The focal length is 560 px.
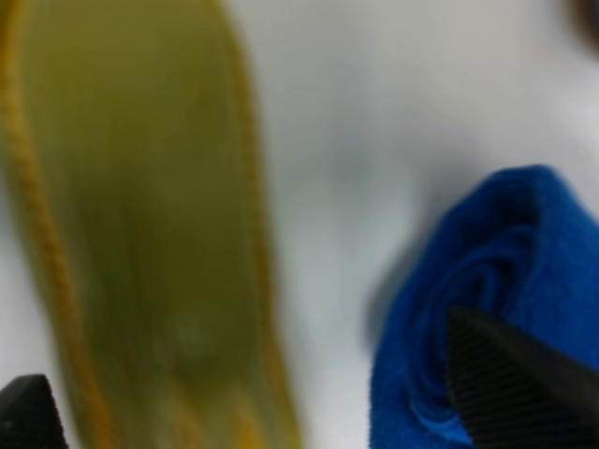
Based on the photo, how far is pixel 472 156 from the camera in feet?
0.618

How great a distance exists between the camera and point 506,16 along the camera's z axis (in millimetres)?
180
